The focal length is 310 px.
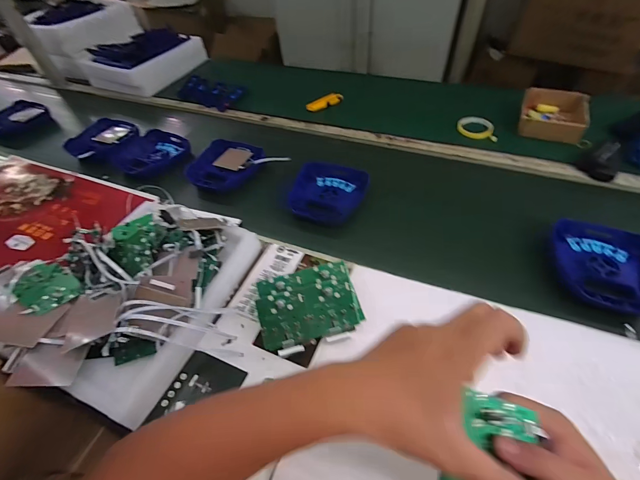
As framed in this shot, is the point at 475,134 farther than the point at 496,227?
Yes

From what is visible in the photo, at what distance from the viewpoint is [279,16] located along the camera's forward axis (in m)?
1.899

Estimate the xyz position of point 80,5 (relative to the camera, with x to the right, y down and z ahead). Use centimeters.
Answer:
(-97.2, -95.4, 127.0)

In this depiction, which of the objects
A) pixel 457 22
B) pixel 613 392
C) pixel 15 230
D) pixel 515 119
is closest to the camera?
pixel 613 392

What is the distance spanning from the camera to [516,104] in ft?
2.729

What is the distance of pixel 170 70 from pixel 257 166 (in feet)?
2.100

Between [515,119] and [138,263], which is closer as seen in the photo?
[138,263]

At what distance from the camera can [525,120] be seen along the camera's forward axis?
785mm

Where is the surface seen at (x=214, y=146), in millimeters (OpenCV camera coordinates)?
(-285, -253, 846)

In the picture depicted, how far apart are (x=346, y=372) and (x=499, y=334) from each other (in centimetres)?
11.7

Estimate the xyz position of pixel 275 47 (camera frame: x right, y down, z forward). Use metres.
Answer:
(-0.318, -1.377, 2.240)

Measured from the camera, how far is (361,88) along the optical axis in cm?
96.3

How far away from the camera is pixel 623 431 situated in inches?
15.72

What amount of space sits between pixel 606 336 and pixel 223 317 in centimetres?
60.5

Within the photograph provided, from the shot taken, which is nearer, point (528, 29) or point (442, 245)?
point (442, 245)

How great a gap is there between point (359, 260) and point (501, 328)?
65.1cm

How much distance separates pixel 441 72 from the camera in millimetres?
1823

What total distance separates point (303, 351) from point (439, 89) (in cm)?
73.2

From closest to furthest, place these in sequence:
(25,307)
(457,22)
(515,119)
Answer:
(25,307)
(515,119)
(457,22)

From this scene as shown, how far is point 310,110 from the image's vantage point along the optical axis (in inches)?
38.06

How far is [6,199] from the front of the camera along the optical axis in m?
0.768

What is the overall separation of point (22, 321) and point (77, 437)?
20.7 cm

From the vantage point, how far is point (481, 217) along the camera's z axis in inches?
28.96
